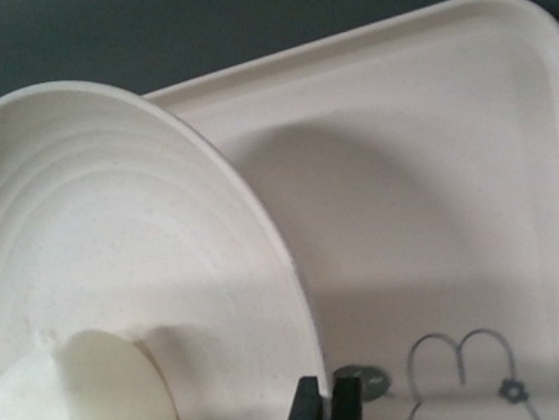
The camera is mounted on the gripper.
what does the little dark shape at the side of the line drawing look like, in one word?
flower
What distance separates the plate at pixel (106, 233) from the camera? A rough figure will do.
about 23cm
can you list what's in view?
there's a round off-white dish, a smooth cream-coloured rounded object in it, and an off-white tray with rounded corners.
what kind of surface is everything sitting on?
a plain dark surface
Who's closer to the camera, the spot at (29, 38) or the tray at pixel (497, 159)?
the tray at pixel (497, 159)
